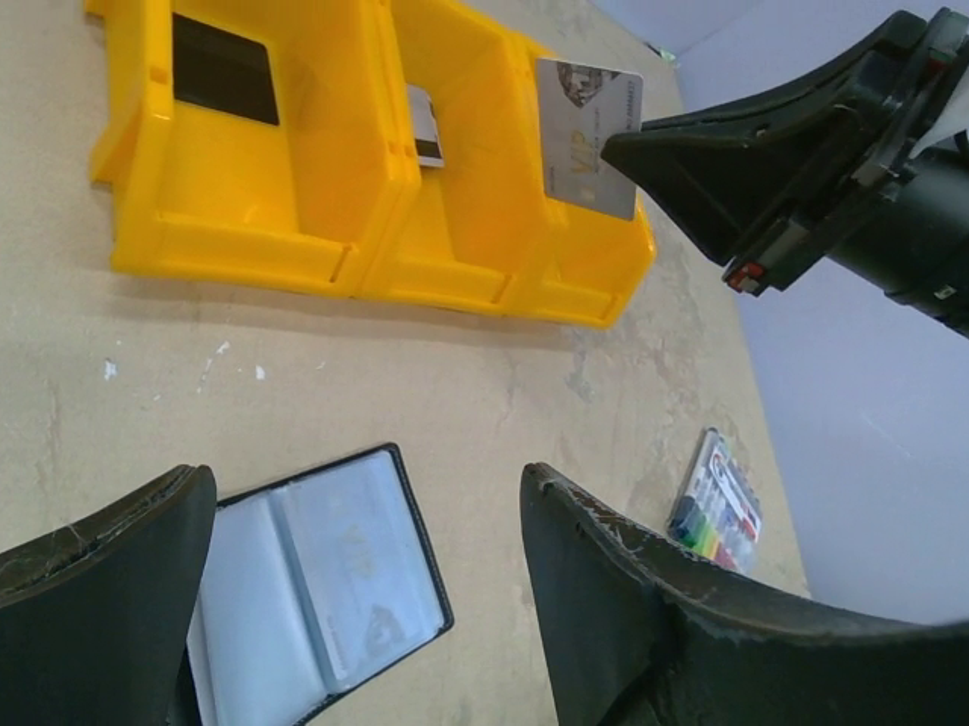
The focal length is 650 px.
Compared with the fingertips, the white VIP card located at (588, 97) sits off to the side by 97 mm right.
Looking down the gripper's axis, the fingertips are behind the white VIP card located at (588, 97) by 218 mm.
